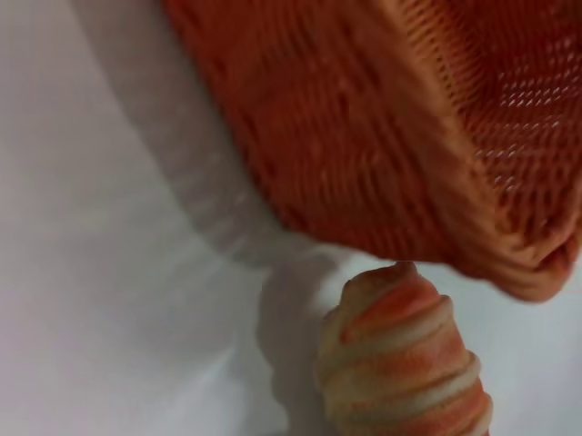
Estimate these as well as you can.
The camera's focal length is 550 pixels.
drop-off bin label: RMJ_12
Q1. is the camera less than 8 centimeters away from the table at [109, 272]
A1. Nope.

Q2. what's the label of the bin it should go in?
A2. The drop-off bin label is RMJ_12.

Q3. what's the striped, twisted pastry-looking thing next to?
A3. an orange woven basket

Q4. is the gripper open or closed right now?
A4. Can't tell, no gripper fingers or jaws are visible in the photo.

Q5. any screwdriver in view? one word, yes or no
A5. No

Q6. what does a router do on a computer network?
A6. It forwards data packets between different networks.

